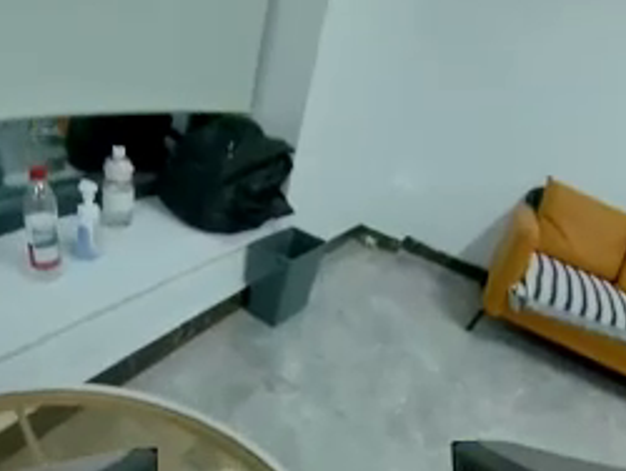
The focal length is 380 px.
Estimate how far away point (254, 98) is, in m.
1.277
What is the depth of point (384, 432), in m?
1.072
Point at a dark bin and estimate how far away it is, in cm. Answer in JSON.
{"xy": [281, 264], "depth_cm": 125.2}
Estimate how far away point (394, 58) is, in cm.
168.1
